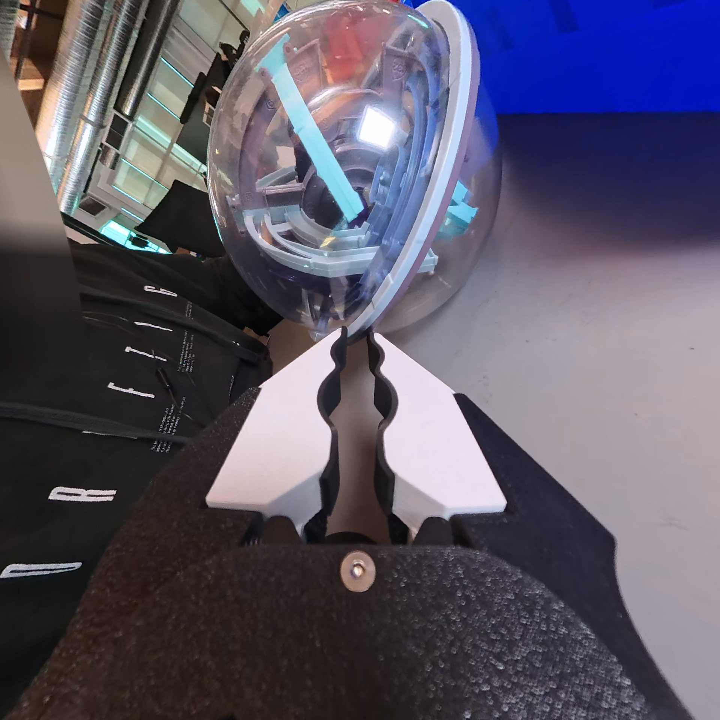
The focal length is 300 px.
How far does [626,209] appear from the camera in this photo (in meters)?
0.14

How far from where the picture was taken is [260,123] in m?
0.13

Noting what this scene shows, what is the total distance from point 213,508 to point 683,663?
127mm

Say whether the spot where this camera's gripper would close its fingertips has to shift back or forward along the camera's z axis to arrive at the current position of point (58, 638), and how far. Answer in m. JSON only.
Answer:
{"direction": "forward", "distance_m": 0.043}

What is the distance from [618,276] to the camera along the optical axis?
13.2cm

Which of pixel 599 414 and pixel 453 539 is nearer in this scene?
pixel 453 539

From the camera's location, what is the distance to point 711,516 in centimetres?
8.7

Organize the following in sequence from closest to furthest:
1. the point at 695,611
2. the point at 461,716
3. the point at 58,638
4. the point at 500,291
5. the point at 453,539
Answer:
1. the point at 461,716
2. the point at 453,539
3. the point at 695,611
4. the point at 500,291
5. the point at 58,638

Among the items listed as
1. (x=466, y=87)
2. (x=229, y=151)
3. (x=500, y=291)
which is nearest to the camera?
(x=466, y=87)

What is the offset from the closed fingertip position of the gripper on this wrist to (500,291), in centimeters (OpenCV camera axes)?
(8.1, -2.5, 2.2)

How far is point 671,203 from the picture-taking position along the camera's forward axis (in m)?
0.13

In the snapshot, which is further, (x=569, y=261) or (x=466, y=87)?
(x=569, y=261)

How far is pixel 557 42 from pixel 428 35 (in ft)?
0.30

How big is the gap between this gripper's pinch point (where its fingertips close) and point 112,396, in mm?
264

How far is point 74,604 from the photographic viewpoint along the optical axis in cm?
20.3

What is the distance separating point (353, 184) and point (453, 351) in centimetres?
10.5

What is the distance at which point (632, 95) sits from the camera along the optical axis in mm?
151

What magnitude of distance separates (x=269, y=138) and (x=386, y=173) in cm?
5.6

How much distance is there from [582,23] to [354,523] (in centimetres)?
27.4

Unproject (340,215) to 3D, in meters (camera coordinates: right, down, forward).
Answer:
(-0.008, -0.063, 0.132)

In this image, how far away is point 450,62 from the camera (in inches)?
4.28

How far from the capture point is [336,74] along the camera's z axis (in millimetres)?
123

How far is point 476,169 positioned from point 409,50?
0.05 metres

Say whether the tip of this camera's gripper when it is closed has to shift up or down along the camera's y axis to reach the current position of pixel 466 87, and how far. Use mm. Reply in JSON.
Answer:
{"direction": "up", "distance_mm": 79}

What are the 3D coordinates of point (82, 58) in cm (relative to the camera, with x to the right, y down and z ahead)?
(-362.0, -393.3, 393.8)

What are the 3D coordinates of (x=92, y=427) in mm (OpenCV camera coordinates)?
(-224, 57, 252)

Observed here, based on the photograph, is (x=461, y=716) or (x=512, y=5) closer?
(x=461, y=716)
